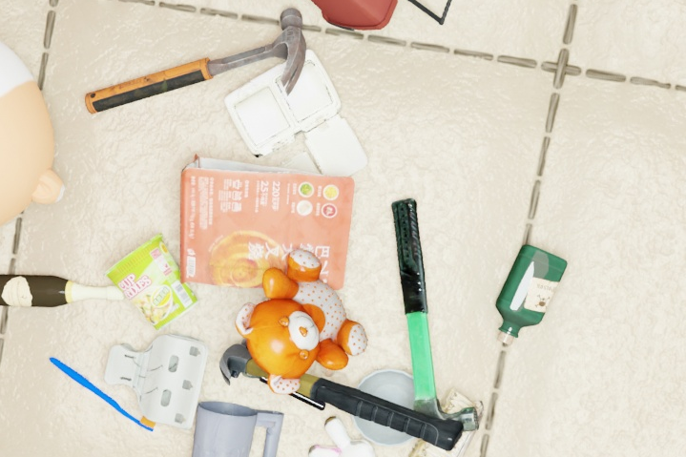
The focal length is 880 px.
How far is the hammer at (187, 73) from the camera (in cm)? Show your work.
Edges: (86, 109), (301, 18)
Physical size across the line of sight ~ 31.5 cm
Size in pixels = sqrt((301 - 86)**2 + (109 - 18)**2) = 233 px
Distance = focal length * physical size / size in pixels = 880 * 31.5 / 233 = 119.0 cm
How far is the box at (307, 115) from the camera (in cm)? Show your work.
Edges: (281, 63), (338, 176)
Physical size across the line of sight ~ 17.0 cm
Size in pixels = sqrt((338 - 281)**2 + (176 - 63)**2) = 127 px
Distance = focal length * physical size / size in pixels = 880 * 17.0 / 127 = 117.8 cm
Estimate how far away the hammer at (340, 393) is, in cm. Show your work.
Edges: (221, 357), (461, 434)
Physical size across the line of sight ~ 32.4 cm
Size in pixels = sqrt((461 - 221)**2 + (434 - 357)**2) = 252 px
Distance = focal length * physical size / size in pixels = 880 * 32.4 / 252 = 113.1 cm
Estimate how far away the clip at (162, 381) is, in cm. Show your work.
Edges: (104, 379), (203, 379)
Physical size across the line of sight ~ 13.9 cm
Size in pixels = 203 - 104 = 99 px
Distance = focal length * physical size / size in pixels = 880 * 13.9 / 99 = 123.6 cm
